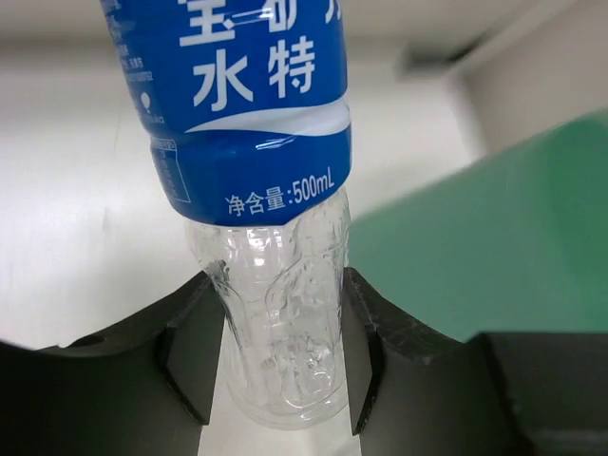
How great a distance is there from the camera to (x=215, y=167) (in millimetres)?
86

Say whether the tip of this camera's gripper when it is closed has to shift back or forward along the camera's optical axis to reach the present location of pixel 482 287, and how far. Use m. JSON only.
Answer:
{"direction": "forward", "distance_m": 0.137}

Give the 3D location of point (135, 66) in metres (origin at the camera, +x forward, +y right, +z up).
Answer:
(0.080, -0.035, 0.036)

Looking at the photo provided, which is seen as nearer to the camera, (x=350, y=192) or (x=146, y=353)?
(x=146, y=353)

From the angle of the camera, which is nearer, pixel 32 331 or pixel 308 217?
pixel 308 217

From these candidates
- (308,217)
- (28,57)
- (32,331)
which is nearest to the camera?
(308,217)

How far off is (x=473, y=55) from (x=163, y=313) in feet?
2.312

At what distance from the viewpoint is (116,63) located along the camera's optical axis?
410mm

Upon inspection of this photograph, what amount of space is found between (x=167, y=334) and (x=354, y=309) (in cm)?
4.7

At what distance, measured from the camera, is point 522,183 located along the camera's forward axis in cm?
27.3

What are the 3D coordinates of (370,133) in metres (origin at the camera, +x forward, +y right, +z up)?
(0.568, 0.112, 0.150)

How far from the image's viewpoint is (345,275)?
0.424 ft

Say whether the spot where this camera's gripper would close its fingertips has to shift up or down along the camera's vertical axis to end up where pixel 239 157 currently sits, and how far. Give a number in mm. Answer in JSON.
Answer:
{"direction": "up", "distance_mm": 34}

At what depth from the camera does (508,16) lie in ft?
1.764

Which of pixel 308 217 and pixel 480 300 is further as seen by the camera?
pixel 480 300

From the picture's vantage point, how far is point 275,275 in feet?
0.381

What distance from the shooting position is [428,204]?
33.3cm

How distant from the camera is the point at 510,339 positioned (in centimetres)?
3.3

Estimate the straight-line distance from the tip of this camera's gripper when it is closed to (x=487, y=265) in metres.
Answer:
0.198

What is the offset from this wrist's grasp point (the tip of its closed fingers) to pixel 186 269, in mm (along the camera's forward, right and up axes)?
(256, -114, -24)

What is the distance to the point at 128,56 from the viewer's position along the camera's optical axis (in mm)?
80

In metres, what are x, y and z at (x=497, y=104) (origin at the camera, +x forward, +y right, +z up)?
(0.656, 0.356, 0.226)

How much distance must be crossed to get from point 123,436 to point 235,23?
80 millimetres

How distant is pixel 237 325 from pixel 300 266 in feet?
0.116

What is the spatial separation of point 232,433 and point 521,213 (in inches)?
13.63

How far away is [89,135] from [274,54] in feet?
1.258

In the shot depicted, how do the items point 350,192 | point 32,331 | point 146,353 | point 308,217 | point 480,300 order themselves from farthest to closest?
point 350,192 → point 32,331 → point 480,300 → point 308,217 → point 146,353
